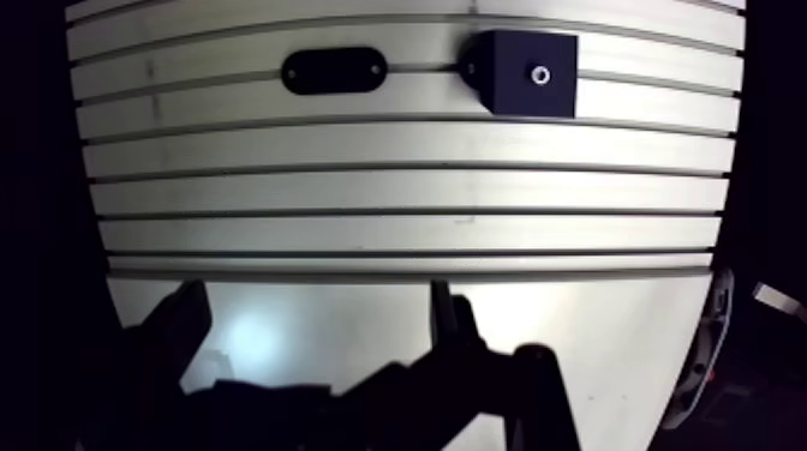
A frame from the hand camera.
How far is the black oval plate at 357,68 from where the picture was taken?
About 41.4 centimeters
